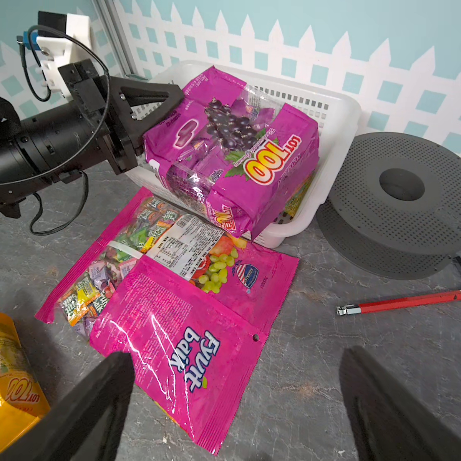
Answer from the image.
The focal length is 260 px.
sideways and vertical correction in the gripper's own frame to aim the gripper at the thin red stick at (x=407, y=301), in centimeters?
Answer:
It's 21.0 centimeters right and 13.4 centimeters down in the gripper's frame.
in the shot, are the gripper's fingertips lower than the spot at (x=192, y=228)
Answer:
Yes.
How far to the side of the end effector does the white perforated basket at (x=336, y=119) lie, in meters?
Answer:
Just about 0.158 meters right.
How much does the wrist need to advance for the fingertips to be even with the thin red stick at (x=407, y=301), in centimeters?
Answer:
Roughly 18.4 centimeters ahead of the tips.
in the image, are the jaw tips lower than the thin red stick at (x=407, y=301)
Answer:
Yes.
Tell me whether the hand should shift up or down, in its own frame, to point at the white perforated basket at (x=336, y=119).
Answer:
Go up.
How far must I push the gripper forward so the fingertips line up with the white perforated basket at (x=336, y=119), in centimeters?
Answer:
About 37.9 centimeters.
